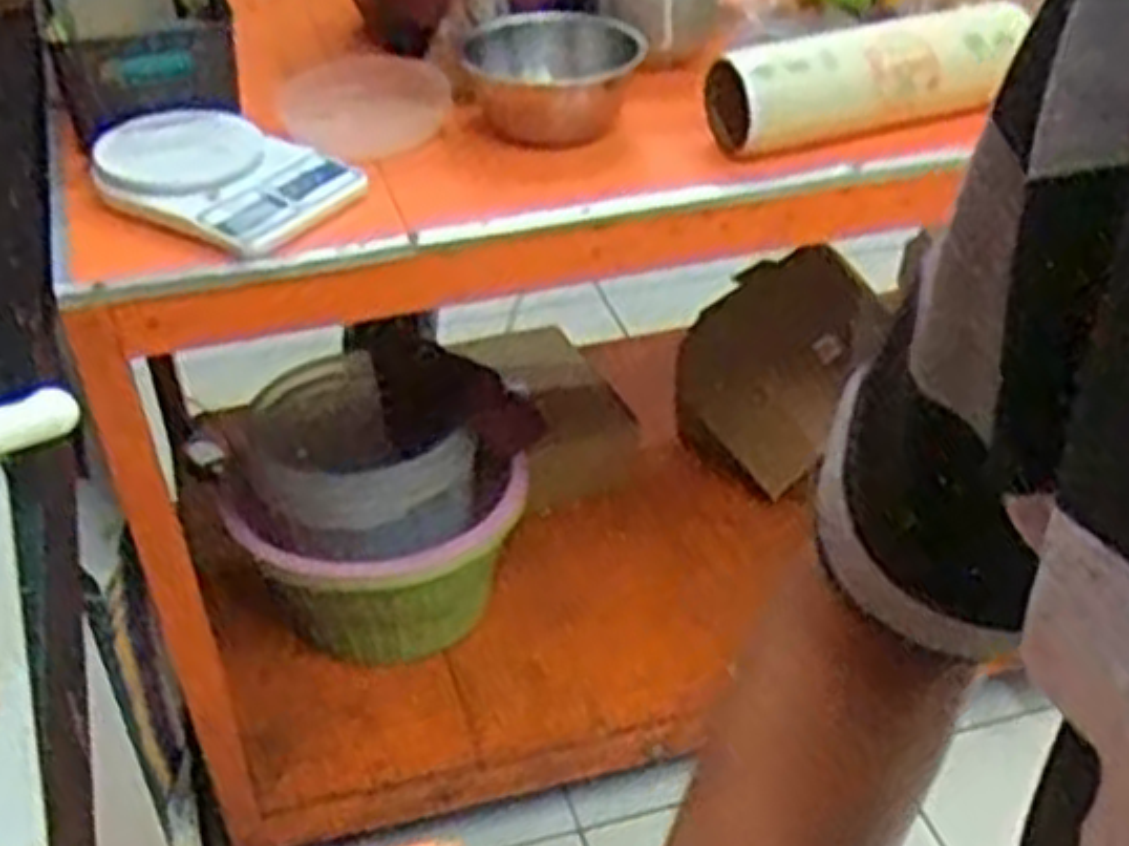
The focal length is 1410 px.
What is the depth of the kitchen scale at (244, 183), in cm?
122.3
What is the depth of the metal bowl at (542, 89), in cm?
134.4
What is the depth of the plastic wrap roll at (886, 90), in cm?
131.7
